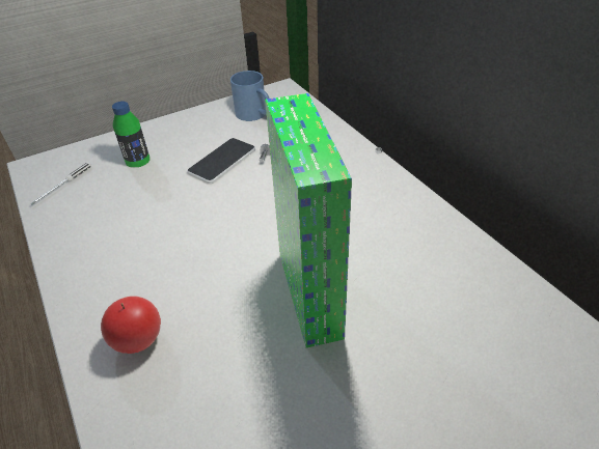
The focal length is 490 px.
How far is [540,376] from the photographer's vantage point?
25.13 inches

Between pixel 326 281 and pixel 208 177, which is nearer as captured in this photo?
pixel 326 281

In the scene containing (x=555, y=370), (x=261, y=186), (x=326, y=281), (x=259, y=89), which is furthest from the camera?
(x=259, y=89)

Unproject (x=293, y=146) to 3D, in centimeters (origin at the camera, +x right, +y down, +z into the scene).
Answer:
(-0.7, -8.5, 54.1)

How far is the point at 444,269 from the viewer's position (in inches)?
30.73

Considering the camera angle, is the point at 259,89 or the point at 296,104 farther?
the point at 259,89

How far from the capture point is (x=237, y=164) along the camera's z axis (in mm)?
1004

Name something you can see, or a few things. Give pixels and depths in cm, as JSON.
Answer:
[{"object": "mug", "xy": [248, 95], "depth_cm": 108.4}, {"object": "screwdriver", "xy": [69, 178], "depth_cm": 97.8}, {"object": "bottle", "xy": [130, 136], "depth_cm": 96.3}, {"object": "phone", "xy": [221, 160], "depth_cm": 100.6}]

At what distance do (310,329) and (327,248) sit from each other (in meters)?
0.151

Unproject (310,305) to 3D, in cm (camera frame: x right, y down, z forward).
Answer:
(1.5, 10.2, 62.1)

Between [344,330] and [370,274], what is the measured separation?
133 millimetres

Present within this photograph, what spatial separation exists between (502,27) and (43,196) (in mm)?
861

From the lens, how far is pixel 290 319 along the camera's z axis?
72.1cm

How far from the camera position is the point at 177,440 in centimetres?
59.8

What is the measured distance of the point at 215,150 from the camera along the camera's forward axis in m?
1.031

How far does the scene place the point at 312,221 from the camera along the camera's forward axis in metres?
0.524

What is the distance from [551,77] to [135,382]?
73.2cm

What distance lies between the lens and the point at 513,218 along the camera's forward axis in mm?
895
